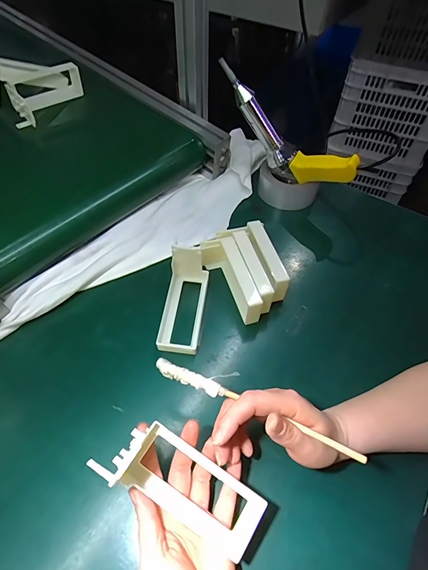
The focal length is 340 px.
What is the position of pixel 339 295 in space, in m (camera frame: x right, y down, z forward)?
(0.192, 0.016, 0.515)

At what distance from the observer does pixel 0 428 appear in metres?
0.38

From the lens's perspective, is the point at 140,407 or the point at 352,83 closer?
the point at 140,407

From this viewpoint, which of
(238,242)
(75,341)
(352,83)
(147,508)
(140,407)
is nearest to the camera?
(147,508)

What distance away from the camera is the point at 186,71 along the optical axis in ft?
1.93

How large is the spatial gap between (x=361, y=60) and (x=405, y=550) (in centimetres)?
118.7

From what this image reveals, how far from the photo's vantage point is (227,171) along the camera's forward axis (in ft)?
2.03

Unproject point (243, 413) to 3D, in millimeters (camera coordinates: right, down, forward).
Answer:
(24, 108, 283)

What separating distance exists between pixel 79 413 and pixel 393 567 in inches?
13.82

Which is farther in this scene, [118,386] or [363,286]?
[363,286]

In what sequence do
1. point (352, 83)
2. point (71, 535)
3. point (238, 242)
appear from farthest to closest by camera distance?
point (352, 83) → point (238, 242) → point (71, 535)

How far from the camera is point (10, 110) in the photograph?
57.6 centimetres

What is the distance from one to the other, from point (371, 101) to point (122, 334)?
110.4cm

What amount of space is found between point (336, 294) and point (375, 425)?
21.7 cm

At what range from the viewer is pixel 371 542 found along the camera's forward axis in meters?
0.32

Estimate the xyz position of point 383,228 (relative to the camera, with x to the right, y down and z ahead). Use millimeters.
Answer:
(299, -101, 593)

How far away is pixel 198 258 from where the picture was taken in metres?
0.46

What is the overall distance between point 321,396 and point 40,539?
32.5 centimetres

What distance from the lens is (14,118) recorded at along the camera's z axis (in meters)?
0.58

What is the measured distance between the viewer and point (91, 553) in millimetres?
309

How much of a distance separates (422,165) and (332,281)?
99.4cm

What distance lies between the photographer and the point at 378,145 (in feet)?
3.83

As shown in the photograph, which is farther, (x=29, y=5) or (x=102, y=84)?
(x=29, y=5)
